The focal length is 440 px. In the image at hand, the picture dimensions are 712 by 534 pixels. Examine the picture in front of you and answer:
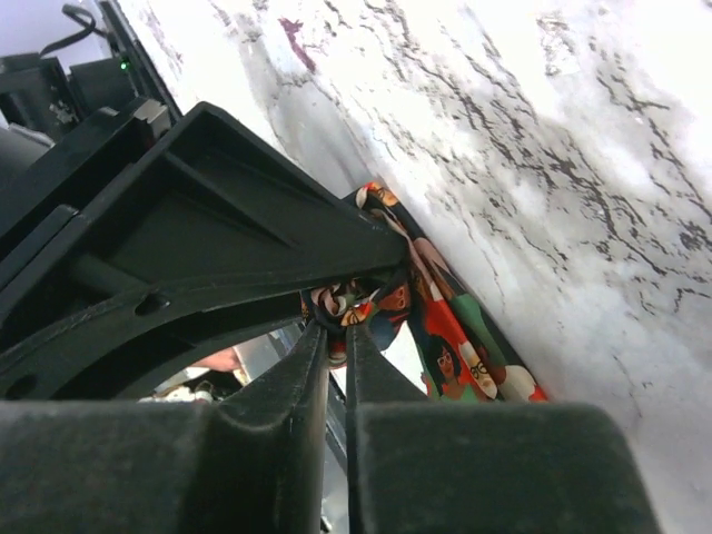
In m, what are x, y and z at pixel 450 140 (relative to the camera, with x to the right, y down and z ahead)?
(0.024, -0.034, 0.117)

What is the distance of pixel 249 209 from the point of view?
12.9cm

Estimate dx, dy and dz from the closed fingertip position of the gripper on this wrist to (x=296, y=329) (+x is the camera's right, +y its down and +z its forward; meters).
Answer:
(-0.047, 0.031, 0.219)

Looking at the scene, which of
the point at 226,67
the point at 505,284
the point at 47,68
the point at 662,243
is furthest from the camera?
the point at 47,68

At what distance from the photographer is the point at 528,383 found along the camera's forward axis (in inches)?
4.96

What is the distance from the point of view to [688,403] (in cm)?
8.9

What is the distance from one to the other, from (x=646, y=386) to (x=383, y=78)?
0.348 ft

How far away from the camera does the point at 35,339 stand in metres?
0.09

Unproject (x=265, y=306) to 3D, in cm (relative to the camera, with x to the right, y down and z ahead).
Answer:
(-3.6, 1.4, 16.6)

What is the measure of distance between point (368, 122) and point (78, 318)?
10.2 centimetres

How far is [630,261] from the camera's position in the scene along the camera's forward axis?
0.286ft

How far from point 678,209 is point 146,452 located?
87 millimetres

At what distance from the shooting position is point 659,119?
0.07 m

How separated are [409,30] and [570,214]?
0.204 ft

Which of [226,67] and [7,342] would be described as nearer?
[7,342]

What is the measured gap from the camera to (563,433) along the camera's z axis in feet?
0.11

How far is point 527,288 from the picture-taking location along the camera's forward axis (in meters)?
0.12

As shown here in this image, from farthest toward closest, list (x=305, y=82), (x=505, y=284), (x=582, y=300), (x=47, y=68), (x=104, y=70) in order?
1. (x=104, y=70)
2. (x=47, y=68)
3. (x=305, y=82)
4. (x=505, y=284)
5. (x=582, y=300)

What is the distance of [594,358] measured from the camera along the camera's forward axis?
105 mm

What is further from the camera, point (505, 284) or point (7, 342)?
point (505, 284)

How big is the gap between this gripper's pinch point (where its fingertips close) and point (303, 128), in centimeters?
9.4

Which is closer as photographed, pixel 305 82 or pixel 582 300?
pixel 582 300

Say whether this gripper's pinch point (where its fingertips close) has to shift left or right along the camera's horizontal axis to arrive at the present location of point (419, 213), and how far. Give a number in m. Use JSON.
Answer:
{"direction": "right", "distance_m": 0.026}

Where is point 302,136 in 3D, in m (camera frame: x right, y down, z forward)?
(-0.025, -0.059, 0.195)

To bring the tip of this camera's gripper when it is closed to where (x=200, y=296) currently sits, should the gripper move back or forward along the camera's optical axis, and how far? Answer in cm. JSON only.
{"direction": "back", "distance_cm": 3.2}

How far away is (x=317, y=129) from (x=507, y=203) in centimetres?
9.8
